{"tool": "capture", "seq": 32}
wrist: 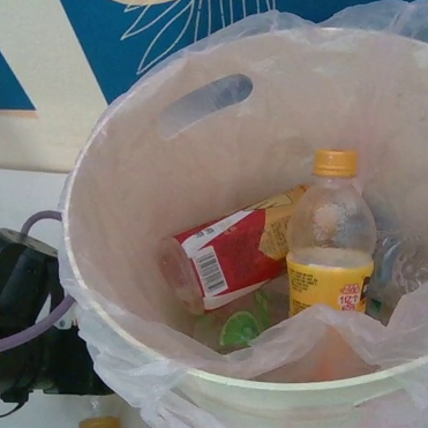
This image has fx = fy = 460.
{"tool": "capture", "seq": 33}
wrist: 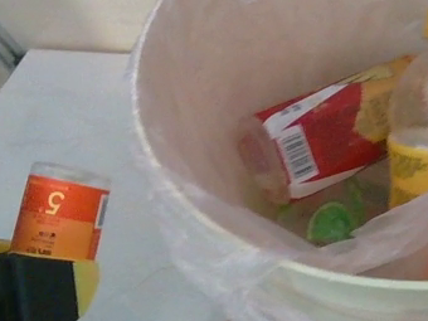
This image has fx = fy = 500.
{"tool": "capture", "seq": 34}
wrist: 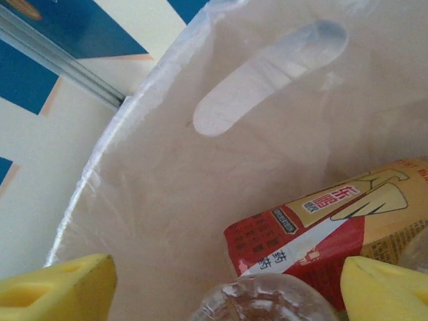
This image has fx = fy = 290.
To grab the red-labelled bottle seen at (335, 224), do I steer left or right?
Horizontally, the red-labelled bottle seen at (335, 224) is offset from the gripper to the right.
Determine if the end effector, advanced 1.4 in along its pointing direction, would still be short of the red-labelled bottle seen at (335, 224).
Yes.
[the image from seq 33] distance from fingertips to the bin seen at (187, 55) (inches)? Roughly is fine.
The straight-line distance between the gripper tips and the bin seen at (187, 55) is 9 in.
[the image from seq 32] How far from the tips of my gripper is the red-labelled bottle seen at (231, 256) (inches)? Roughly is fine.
The distance from the fingertips to the red-labelled bottle seen at (231, 256) is 10 in.
